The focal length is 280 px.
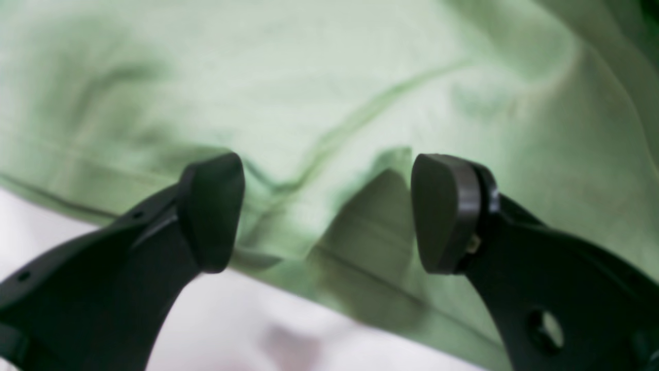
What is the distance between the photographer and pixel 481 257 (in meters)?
0.08
